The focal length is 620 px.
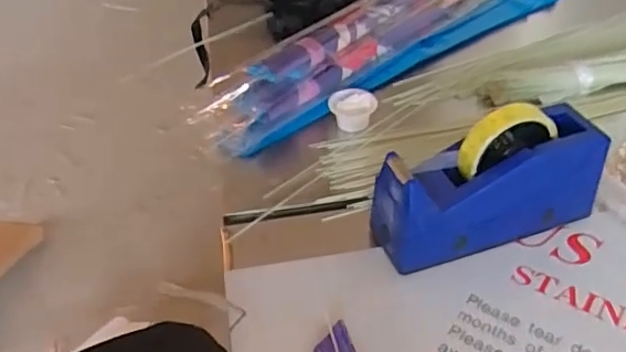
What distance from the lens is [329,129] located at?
707mm

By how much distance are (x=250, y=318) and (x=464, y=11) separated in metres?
0.584

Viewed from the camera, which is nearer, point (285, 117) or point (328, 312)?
point (328, 312)

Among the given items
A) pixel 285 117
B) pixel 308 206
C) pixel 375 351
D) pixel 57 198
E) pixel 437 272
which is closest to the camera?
pixel 375 351

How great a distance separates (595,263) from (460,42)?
38.7 centimetres

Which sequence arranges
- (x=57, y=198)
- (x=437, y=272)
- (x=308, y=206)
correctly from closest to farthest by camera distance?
(x=437, y=272)
(x=308, y=206)
(x=57, y=198)

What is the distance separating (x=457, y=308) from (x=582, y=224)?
0.168m

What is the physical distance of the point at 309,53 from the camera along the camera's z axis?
2.312ft

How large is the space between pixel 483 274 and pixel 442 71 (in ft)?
1.100

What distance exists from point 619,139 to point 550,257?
0.177m

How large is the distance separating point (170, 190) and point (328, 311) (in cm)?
83.8

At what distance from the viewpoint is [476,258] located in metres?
0.555

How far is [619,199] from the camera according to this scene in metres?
0.595

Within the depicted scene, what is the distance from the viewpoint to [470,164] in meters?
0.526

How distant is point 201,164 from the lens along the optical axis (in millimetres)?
1255

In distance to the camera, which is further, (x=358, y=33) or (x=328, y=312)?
(x=358, y=33)

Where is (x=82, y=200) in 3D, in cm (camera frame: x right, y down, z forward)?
(-49.3, 5.2, 133.2)

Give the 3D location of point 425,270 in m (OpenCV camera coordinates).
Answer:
(0.099, 0.083, 0.544)

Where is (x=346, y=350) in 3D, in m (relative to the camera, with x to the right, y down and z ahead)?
(0.026, 0.134, 0.480)

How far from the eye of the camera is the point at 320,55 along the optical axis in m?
0.715

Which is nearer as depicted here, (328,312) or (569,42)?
(328,312)

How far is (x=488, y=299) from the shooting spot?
52.2 centimetres

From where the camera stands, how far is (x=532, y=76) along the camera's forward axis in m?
0.713
